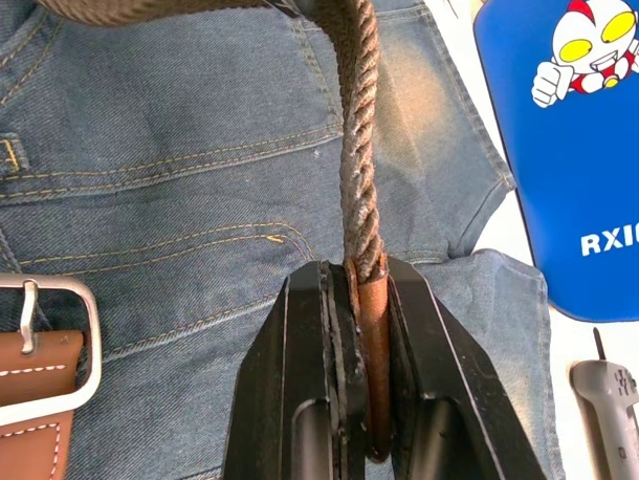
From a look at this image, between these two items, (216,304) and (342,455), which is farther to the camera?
(216,304)

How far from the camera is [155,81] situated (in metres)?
0.197

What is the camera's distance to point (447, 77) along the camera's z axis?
1.333 ft

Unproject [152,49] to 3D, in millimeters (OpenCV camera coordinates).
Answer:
(-83, -94, 201)

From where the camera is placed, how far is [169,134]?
0.194 meters

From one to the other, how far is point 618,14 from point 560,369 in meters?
0.338

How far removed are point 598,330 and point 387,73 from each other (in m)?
0.386

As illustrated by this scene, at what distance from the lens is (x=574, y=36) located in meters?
0.392

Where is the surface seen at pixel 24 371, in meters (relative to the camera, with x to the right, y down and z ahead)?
(-0.088, 0.039, 0.122)

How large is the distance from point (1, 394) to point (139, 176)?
0.317 ft

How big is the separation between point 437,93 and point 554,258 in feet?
0.660

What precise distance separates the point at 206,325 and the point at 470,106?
1.169 ft

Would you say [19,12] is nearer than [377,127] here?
Yes

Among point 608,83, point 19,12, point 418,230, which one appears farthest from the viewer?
point 608,83

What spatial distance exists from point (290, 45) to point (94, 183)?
0.166 metres

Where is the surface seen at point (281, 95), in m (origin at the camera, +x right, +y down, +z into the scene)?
(-0.024, -0.089, 0.252)

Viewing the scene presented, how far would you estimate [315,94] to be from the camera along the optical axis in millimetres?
272

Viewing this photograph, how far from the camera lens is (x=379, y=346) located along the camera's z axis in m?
0.069

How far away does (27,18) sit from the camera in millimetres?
156

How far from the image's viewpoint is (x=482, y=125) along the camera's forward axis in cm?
41.7

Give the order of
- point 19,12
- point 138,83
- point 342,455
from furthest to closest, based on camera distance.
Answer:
point 138,83 → point 19,12 → point 342,455

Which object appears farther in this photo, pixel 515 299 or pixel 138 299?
pixel 515 299

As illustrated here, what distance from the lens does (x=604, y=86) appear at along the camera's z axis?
0.373 meters
